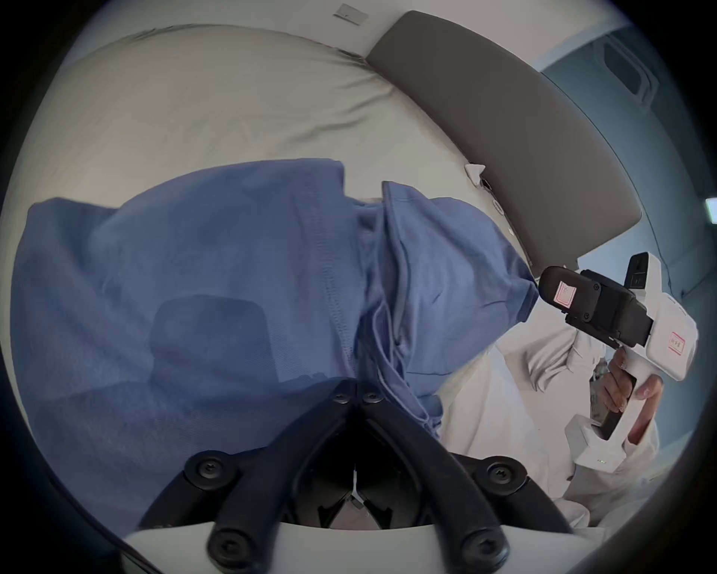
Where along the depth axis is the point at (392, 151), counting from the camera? 276 millimetres, roughly.
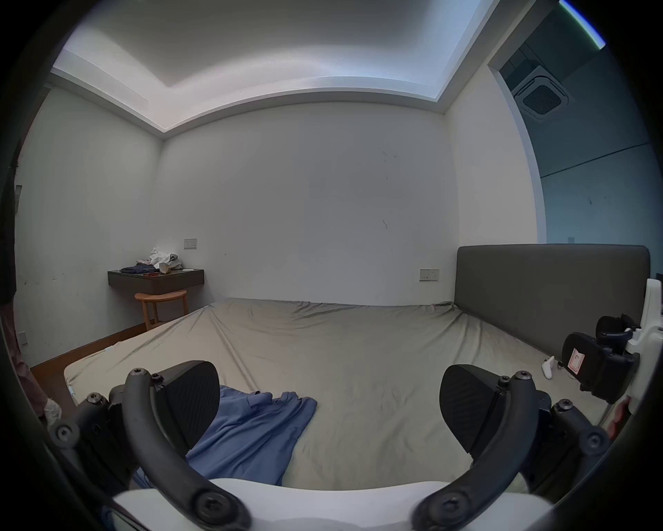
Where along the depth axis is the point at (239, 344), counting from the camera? 786 millimetres, roughly.
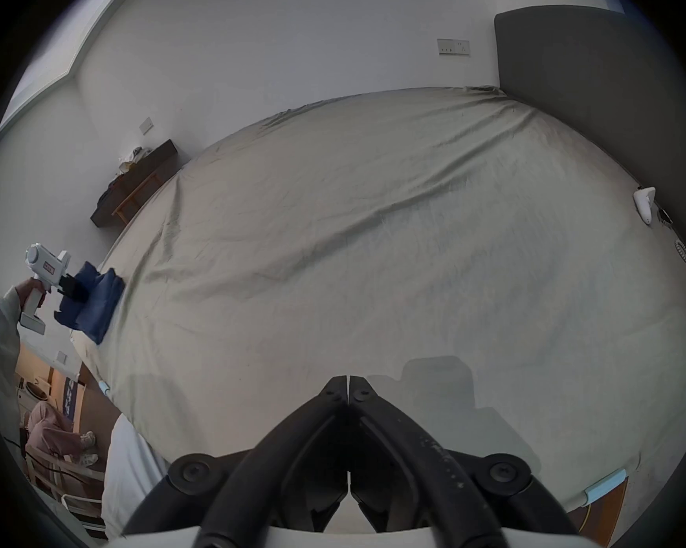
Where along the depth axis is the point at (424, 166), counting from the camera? 309 millimetres, roughly.
